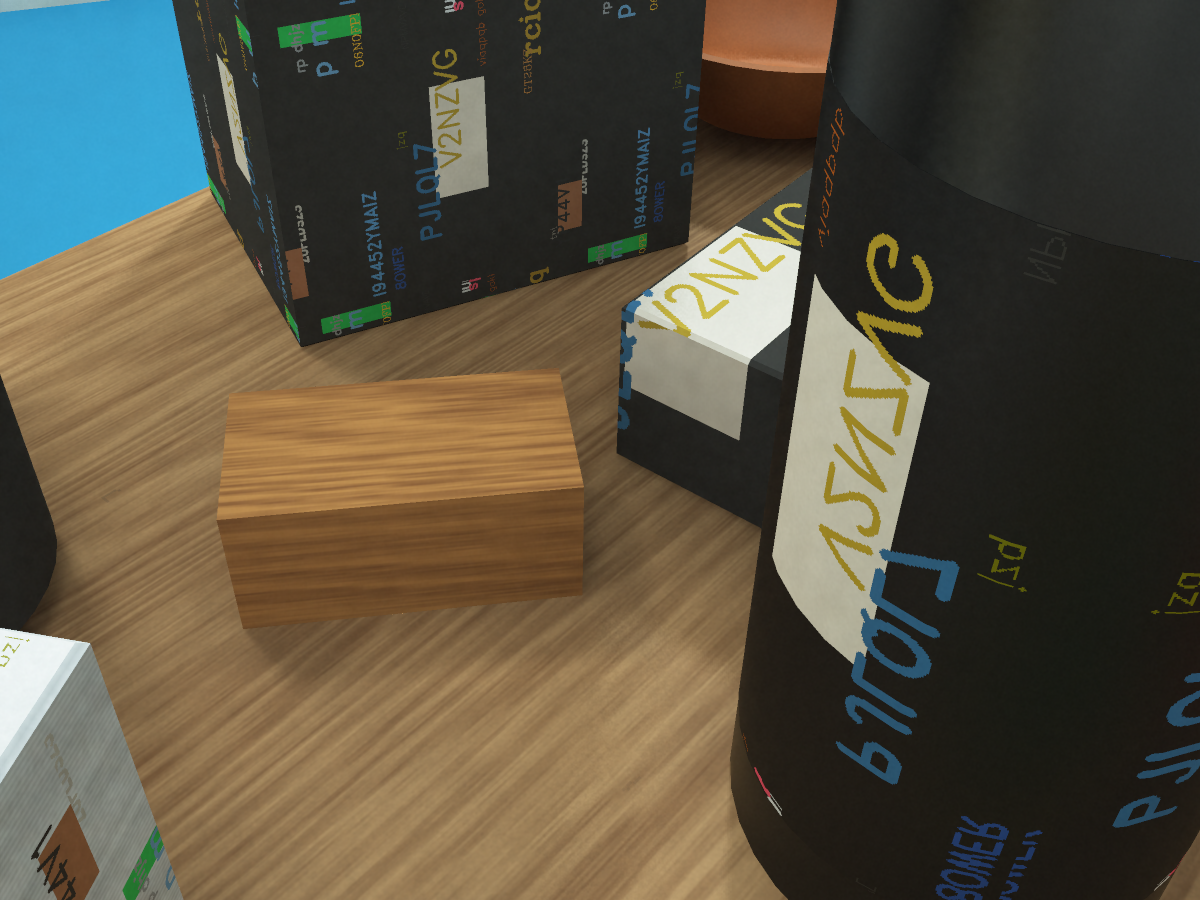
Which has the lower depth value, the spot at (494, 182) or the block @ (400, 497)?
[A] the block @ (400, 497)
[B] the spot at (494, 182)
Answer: [A] the block @ (400, 497)
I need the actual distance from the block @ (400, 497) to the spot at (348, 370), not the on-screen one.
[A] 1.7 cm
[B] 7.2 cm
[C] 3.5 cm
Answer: [B] 7.2 cm
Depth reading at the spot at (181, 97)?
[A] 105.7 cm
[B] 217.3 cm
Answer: [B] 217.3 cm
